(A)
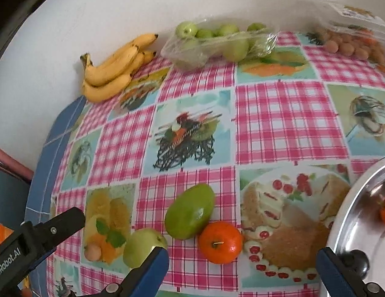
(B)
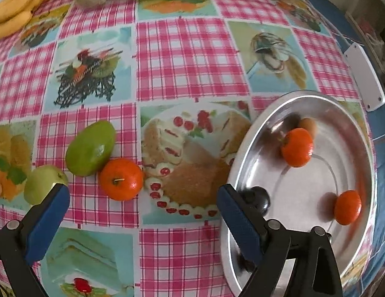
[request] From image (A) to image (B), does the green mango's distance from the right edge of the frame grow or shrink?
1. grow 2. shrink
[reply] 1
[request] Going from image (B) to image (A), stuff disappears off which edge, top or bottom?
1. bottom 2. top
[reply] 1
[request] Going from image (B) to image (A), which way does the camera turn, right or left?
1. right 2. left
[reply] 2
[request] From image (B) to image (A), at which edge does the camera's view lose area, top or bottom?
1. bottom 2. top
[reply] 1
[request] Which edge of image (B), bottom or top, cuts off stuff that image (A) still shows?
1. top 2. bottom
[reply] 1
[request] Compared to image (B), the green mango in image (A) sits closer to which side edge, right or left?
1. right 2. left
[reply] 1
